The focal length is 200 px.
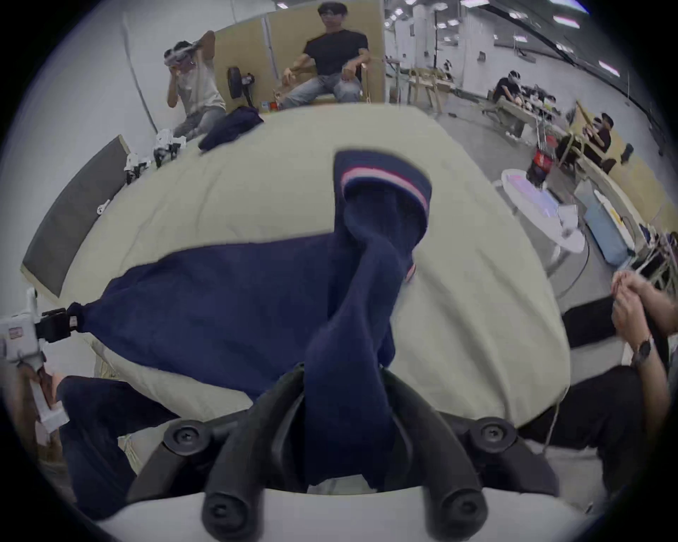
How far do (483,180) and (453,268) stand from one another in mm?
279

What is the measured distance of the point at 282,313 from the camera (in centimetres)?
19.4

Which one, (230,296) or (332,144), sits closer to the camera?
(230,296)

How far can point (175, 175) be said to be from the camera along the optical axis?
51.8 cm

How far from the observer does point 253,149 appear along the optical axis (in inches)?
19.28

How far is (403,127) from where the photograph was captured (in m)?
0.500

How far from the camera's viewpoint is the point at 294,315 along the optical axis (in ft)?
0.630

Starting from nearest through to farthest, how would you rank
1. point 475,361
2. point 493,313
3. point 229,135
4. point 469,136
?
point 475,361, point 493,313, point 229,135, point 469,136

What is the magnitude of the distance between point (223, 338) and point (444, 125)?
2792 mm

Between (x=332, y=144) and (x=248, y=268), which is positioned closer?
(x=248, y=268)

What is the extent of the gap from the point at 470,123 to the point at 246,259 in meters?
3.398

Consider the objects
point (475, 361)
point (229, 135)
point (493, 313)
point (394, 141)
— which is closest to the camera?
point (475, 361)

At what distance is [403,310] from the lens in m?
0.202

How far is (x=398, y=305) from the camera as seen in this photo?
205mm

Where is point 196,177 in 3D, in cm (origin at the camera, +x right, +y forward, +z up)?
(-41.3, 44.8, 27.3)

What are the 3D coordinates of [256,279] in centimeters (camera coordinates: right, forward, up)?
(-9.4, 21.7, -1.0)

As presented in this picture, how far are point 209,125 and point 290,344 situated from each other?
1435 mm

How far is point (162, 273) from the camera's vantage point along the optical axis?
0.764 feet

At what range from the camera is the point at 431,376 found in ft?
0.531

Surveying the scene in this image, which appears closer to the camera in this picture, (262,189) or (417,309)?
(417,309)

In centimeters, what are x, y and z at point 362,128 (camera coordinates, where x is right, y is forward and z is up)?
(6.9, 50.0, 42.5)

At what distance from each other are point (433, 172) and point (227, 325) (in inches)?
17.01

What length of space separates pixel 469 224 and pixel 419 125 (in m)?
0.491
